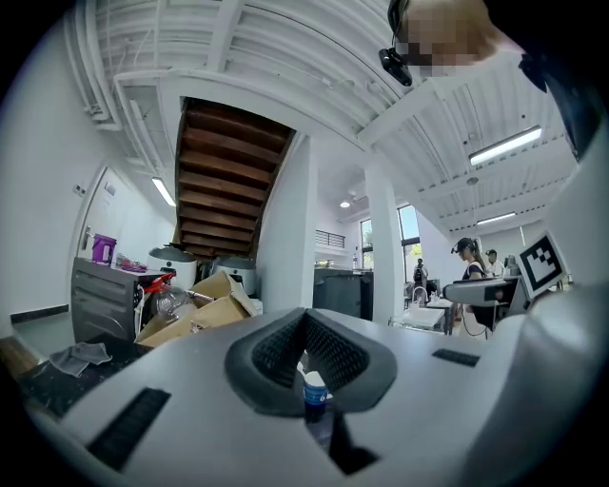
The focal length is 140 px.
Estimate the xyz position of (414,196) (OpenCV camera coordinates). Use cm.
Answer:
(203.1, -83.7, 221.1)

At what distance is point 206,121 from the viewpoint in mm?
1056

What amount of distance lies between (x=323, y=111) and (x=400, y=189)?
5.656 feet

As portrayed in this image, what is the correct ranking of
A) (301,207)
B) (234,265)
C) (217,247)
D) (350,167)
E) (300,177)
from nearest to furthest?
(301,207), (300,177), (234,265), (217,247), (350,167)

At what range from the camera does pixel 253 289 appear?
1552 mm

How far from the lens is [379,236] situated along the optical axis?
1.40 metres

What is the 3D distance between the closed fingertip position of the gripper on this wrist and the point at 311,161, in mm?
1389

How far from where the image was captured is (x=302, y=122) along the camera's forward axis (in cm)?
114.0

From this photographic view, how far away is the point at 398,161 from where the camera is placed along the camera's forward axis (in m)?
1.73

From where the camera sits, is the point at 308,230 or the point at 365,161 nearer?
the point at 308,230

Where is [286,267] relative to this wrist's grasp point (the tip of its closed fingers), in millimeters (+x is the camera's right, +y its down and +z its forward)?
(-163, 178, 1135)

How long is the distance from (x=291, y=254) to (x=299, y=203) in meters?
0.46

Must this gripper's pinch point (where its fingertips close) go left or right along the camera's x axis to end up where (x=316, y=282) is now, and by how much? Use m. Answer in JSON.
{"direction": "right", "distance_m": 0.090}

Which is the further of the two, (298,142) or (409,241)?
(409,241)

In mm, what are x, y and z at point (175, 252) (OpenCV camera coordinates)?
(-1269, 108, 1132)

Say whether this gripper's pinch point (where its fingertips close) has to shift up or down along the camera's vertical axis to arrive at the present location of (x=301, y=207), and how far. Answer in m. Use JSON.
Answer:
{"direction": "up", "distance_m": 0.340}

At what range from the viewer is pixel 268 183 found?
1743 mm

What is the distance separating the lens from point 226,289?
0.94 metres

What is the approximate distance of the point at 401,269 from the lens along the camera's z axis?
1.24 metres

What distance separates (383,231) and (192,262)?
2.02 metres

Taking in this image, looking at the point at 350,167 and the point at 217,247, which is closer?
the point at 217,247

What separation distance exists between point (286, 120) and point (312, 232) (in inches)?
43.72

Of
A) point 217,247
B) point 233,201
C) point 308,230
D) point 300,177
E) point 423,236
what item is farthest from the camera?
point 423,236

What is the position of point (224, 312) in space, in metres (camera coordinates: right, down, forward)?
(-0.331, 0.293, 0.512)

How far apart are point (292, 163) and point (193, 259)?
161.1cm

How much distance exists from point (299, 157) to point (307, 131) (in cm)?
30.9

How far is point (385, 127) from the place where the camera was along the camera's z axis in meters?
1.16
